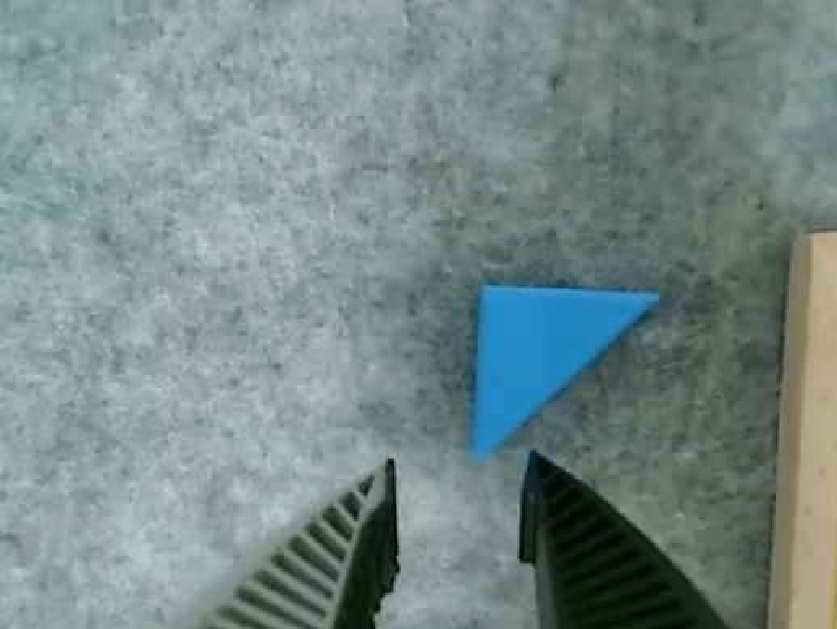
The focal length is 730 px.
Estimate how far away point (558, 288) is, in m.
0.135
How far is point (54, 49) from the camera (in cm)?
12.4
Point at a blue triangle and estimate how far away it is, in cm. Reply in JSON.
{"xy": [535, 354], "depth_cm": 13.0}
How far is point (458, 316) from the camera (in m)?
0.135
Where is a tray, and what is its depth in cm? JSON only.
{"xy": [805, 487], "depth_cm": 13.6}
